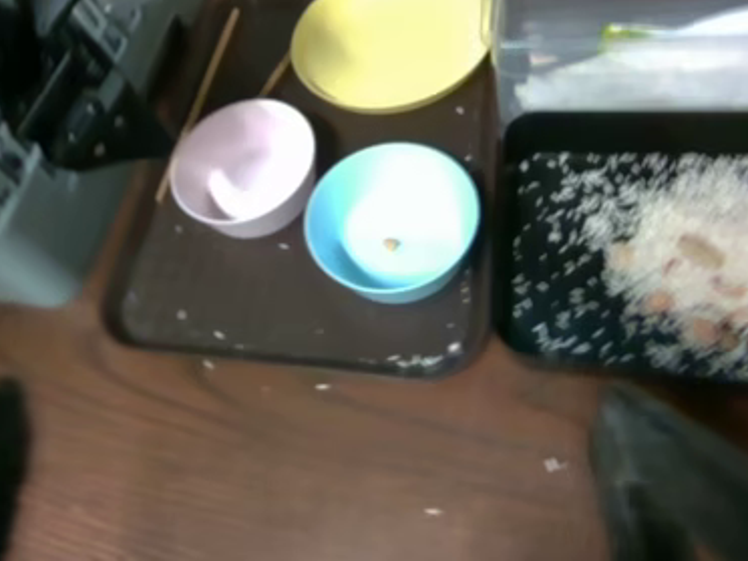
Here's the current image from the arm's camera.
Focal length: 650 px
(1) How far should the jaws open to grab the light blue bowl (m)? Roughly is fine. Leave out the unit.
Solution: 0.11
